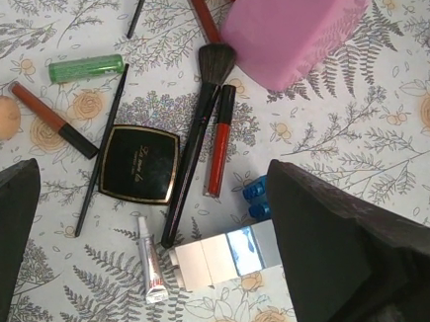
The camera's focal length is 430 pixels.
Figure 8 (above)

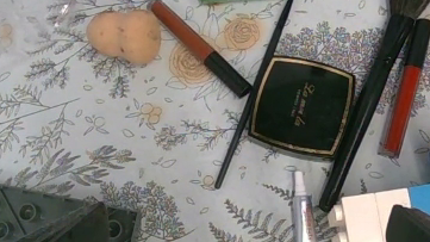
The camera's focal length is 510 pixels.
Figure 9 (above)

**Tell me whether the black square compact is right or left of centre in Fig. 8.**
left

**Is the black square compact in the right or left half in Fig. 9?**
right

